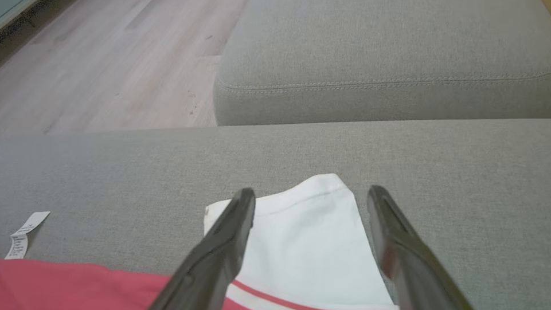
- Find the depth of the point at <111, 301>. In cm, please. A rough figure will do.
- Approximately 22cm.
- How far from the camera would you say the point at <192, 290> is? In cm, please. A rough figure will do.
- Roughly 7cm.
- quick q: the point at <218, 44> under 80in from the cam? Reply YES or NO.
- YES
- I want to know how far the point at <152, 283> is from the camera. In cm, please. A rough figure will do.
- 22cm from the camera.
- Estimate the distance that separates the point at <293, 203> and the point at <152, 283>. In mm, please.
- Approximately 128mm.
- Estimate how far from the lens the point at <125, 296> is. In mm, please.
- The point at <125, 296> sits about 221mm away.
